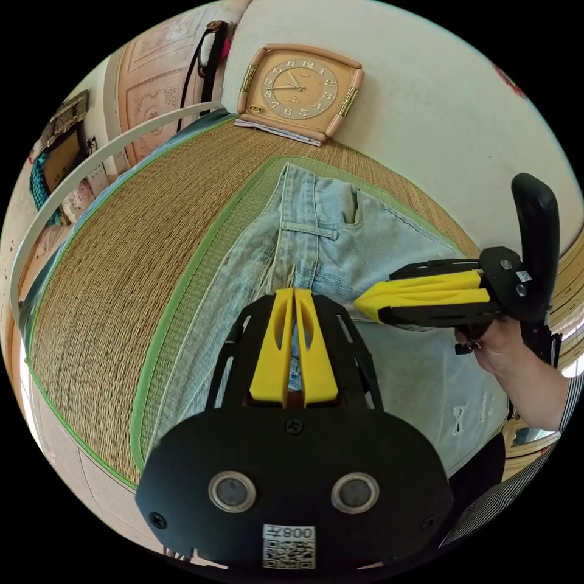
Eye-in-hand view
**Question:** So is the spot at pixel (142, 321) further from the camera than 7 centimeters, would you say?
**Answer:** Yes

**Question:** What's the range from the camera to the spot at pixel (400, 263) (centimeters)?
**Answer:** 24 centimeters

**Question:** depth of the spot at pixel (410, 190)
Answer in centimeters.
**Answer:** 46 centimeters

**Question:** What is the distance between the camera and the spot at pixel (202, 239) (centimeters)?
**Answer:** 18 centimeters

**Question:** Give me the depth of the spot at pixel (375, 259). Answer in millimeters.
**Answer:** 223 millimeters

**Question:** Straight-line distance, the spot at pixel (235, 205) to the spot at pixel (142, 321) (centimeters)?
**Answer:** 19 centimeters

